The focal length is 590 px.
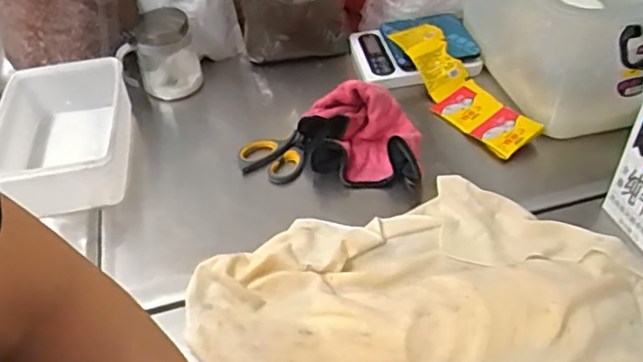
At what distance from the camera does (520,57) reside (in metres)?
0.759

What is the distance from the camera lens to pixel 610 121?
704 mm

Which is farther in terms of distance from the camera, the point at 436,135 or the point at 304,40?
the point at 304,40

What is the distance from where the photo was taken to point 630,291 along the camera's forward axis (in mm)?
568

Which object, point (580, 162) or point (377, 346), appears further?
point (580, 162)

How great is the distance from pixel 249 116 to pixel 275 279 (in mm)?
357

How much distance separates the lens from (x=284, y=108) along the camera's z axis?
2.944 feet

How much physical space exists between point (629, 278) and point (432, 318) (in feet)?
0.663

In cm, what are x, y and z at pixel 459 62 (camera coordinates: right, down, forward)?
(19.2, -16.5, 81.4)

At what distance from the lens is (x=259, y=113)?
90.0 centimetres

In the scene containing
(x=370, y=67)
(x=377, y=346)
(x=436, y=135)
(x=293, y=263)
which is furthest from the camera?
(x=370, y=67)

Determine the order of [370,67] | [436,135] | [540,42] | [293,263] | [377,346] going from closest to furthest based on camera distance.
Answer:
[377,346] → [293,263] → [540,42] → [436,135] → [370,67]

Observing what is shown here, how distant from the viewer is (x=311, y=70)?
918 millimetres

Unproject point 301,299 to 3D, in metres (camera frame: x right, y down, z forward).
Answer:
(-0.021, 0.120, 0.591)

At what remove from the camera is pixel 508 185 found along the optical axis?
2.232ft

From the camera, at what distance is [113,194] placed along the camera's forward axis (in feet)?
2.293

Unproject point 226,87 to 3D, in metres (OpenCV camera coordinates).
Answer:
(-0.151, -0.149, 0.932)

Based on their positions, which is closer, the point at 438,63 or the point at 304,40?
the point at 438,63

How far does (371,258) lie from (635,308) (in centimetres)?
25.8

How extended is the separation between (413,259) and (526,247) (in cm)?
11.8

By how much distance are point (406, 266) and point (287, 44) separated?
0.437 metres

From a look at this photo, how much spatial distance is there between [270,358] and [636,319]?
1.118 feet

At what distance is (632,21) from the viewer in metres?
0.575
